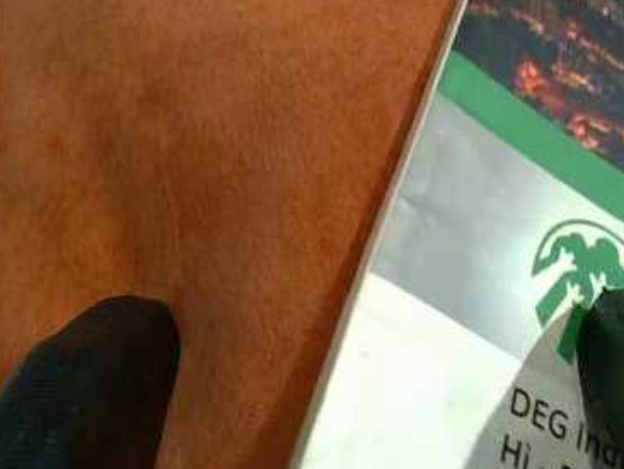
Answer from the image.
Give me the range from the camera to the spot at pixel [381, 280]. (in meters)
0.095 meters
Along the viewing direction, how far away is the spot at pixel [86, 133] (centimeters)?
12.1 centimeters
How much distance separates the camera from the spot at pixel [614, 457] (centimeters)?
10.0 centimeters
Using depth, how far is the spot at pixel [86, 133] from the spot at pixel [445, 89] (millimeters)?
61 millimeters
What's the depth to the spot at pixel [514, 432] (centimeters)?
9.6 centimeters
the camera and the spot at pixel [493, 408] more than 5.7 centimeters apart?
yes
